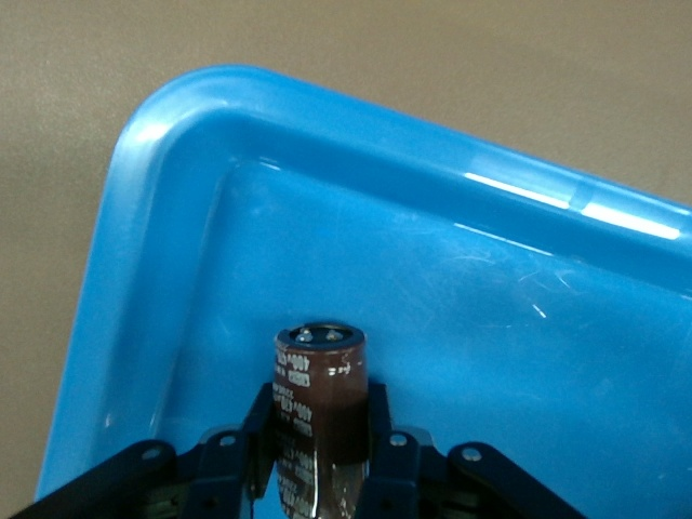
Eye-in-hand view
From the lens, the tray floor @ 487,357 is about 15.8 cm away.
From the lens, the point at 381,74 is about 14.5 cm away.
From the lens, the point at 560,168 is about 11.8 cm away.
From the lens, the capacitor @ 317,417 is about 12.7 cm away.
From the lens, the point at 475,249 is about 15.2 cm away.
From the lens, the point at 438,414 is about 16.1 cm away.
